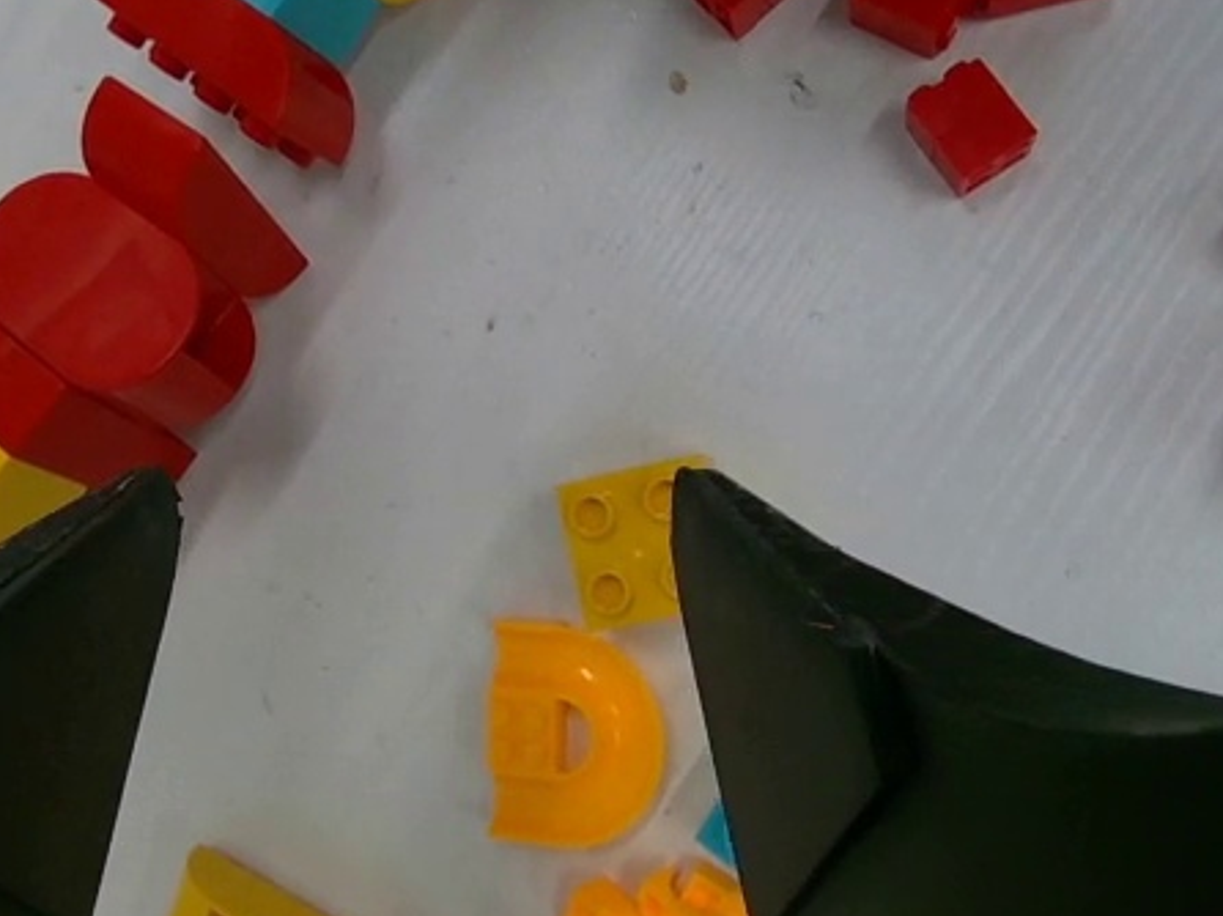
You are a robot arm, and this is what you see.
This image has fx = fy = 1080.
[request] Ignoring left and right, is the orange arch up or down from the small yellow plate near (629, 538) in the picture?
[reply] down
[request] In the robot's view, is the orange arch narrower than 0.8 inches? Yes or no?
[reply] no
